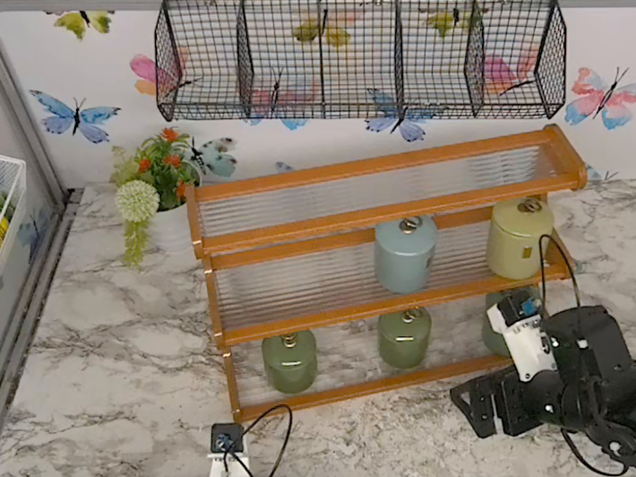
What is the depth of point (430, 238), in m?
0.864
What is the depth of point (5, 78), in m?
1.048
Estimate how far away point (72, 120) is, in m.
1.149
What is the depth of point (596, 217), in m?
1.201
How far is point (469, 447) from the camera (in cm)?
93.5
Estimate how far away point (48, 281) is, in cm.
113.0
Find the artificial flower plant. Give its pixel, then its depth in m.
(155, 173), 1.053 m
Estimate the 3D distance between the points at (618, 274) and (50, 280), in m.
0.946
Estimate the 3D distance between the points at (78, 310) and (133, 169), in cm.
24.7
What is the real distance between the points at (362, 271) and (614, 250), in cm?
49.3
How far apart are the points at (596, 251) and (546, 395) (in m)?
0.524
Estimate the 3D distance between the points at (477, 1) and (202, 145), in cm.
53.0
